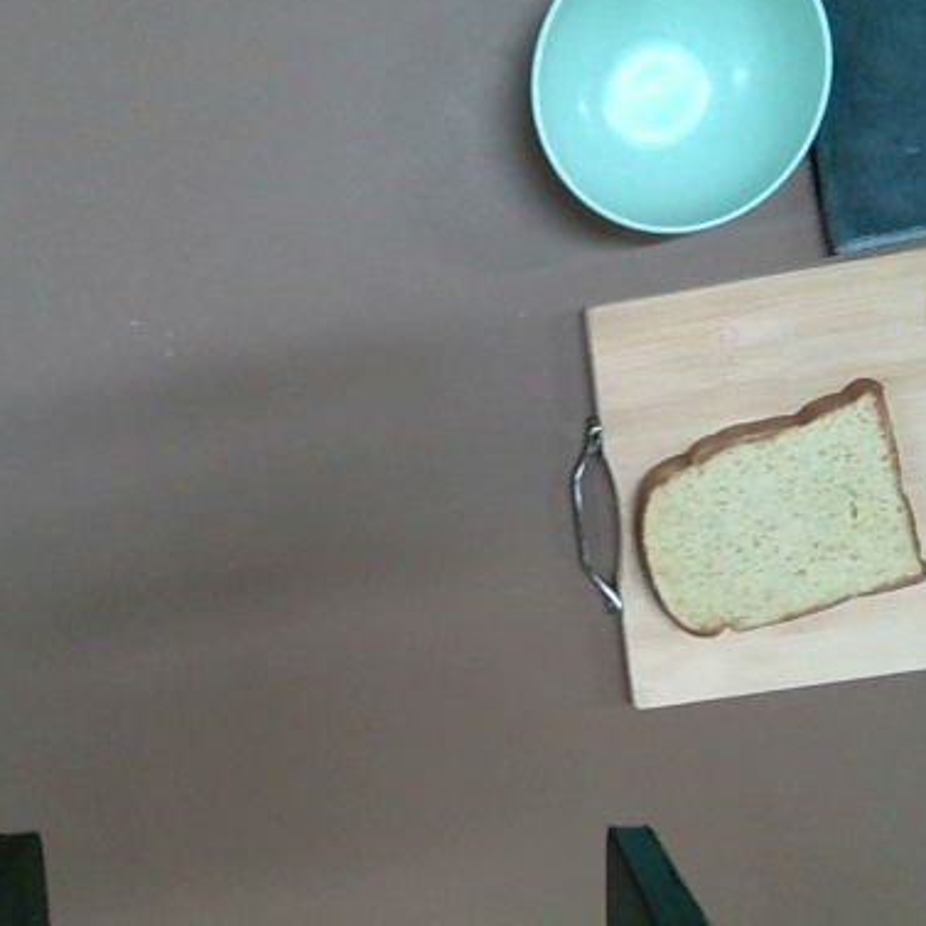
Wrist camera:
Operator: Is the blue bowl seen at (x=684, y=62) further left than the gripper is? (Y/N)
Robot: N.
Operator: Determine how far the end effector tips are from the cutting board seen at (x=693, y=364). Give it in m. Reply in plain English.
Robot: The cutting board seen at (x=693, y=364) sits 0.400 metres from the gripper's fingertips.
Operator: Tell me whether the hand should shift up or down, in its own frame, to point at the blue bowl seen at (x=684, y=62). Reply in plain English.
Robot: To aim directly at the blue bowl seen at (x=684, y=62), the end effector must shift, in its own frame, up.
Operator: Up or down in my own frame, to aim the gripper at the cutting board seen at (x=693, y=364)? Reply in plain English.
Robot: To aim directly at the cutting board seen at (x=693, y=364), the end effector must shift, in its own frame, up.
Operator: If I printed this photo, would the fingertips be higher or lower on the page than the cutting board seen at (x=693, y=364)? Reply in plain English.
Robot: In the photo, the fingertips appear lower than the cutting board seen at (x=693, y=364).
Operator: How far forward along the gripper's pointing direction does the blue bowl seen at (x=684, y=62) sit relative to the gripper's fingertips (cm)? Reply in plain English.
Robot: In the pointing direction, the distance still to close between the jaws and the blue bowl seen at (x=684, y=62) is 32.4 centimetres.
